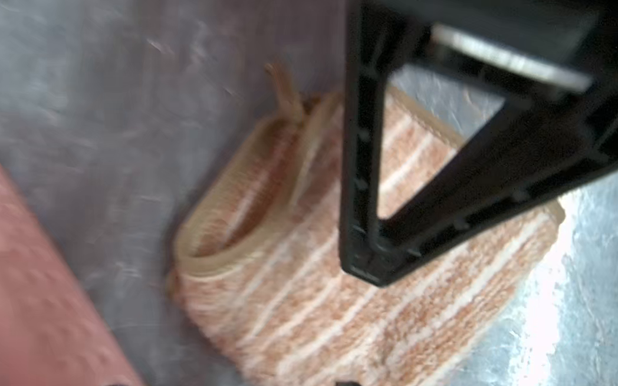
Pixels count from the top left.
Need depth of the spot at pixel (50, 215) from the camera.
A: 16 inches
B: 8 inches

B

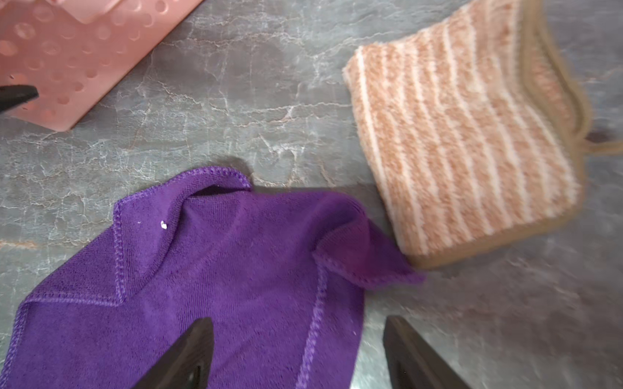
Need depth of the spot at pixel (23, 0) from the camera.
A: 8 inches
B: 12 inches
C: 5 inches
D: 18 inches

C

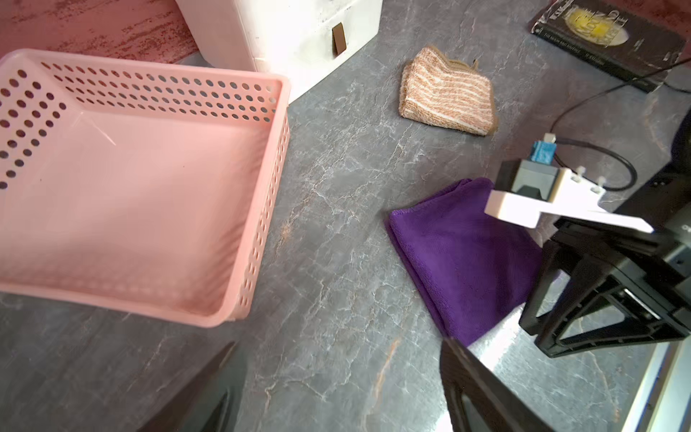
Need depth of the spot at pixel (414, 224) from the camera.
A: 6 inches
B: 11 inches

B

